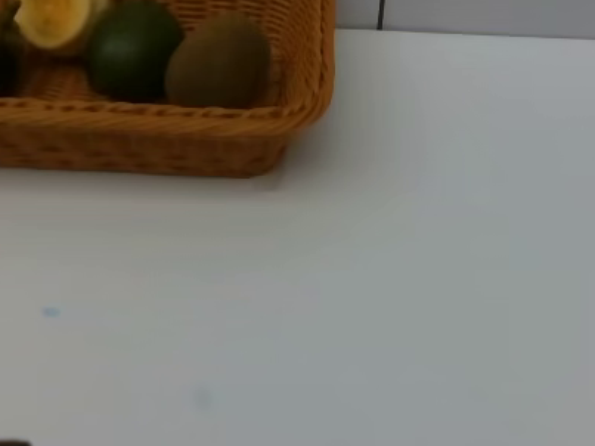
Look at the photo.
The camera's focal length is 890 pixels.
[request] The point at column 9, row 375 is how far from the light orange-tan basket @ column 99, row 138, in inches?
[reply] 6 inches
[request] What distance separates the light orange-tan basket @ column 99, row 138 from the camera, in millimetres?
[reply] 514 millimetres
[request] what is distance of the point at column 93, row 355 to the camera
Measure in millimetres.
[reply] 458 millimetres
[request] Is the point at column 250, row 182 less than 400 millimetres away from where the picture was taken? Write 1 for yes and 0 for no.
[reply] 0
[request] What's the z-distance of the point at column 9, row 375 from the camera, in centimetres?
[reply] 45 centimetres
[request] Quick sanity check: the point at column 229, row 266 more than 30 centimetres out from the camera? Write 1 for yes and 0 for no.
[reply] 1
